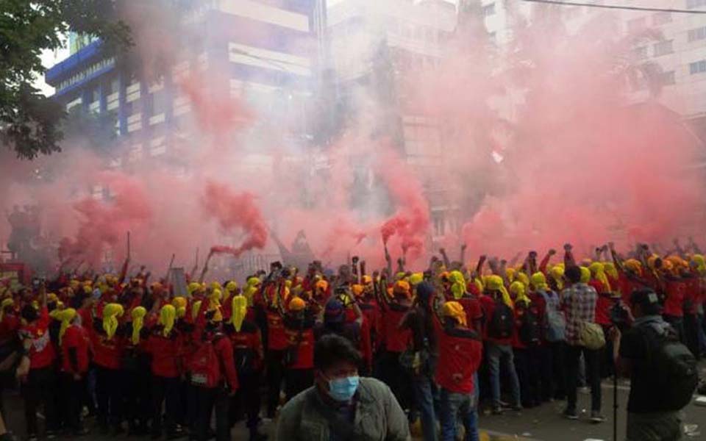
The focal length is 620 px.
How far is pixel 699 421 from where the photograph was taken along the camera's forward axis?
19.3 feet

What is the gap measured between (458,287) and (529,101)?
58.0 feet

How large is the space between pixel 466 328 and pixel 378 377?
2068mm

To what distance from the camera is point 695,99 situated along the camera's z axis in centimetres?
3288

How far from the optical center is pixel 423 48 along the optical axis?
29.0 m

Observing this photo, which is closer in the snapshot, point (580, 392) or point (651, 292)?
point (651, 292)

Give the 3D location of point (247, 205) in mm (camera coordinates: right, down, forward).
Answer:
(-3048, -435, 17797)

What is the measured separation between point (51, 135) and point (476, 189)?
15.4 meters

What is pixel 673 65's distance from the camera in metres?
36.0

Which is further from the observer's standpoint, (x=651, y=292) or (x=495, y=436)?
(x=495, y=436)

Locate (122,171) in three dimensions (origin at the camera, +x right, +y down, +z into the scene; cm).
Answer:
(-933, -198, 2494)

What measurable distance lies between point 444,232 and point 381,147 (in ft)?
14.2

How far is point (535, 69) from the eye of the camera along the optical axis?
22.5m

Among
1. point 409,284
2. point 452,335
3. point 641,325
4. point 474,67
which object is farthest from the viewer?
point 474,67

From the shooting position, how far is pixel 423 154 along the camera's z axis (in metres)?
26.8

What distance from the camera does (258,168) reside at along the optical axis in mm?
23453

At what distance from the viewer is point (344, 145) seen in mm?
25594

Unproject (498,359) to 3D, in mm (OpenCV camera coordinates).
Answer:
(1582, 1502, 6676)

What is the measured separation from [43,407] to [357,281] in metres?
4.56

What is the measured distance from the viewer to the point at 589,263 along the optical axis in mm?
9258

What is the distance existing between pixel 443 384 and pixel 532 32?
20970mm

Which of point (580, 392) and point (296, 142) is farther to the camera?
point (296, 142)

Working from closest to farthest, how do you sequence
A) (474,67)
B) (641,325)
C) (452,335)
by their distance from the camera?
(641,325), (452,335), (474,67)
